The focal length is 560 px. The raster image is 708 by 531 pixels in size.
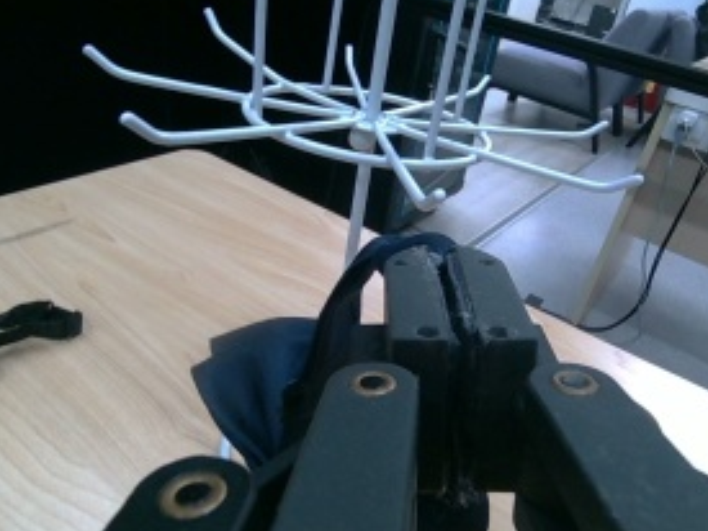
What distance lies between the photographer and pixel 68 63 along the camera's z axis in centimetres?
122.0

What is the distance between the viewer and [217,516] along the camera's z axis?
2.14 inches

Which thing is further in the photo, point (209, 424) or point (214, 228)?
point (214, 228)

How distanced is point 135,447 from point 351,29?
1.238 meters

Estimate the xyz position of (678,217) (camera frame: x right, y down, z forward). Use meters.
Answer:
(0.802, -0.118, 1.323)

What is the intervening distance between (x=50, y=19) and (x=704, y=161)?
4.722 feet

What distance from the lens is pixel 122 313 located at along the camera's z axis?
41.8 centimetres

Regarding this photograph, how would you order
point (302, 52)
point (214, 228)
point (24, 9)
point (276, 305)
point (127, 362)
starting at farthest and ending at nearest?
point (302, 52) > point (24, 9) > point (214, 228) > point (276, 305) > point (127, 362)

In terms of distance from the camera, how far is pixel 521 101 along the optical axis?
11.958 ft

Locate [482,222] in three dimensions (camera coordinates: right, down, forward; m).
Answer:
(0.500, -0.164, 2.135)

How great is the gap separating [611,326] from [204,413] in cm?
159.9

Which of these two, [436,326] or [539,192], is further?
[539,192]

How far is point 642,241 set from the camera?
1430 millimetres

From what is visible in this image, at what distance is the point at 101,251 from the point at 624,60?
0.919 meters

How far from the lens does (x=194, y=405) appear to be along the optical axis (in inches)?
13.93

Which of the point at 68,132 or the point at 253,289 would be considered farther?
the point at 68,132

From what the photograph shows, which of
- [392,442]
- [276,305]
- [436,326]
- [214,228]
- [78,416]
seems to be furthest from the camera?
[214,228]

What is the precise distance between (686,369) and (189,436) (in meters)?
1.603

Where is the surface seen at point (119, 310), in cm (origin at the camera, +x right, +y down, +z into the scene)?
(-16.9, 3.3, 41.9)

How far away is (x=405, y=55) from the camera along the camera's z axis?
4.636ft

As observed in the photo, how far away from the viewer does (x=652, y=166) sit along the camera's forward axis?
132.7 cm

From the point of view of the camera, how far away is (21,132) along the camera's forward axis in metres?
1.210

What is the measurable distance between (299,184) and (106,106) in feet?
2.072
